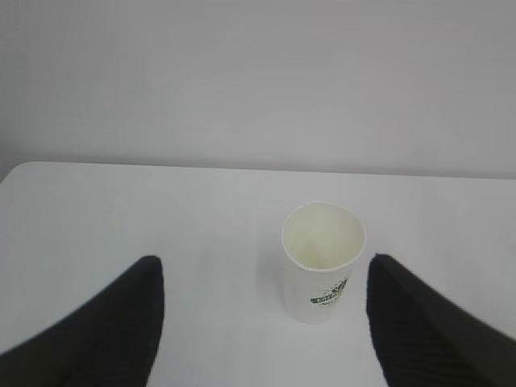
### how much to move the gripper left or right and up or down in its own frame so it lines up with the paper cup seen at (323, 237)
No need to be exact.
right: 7 cm, down: 14 cm

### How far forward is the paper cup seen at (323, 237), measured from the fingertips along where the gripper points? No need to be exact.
approx. 29 cm

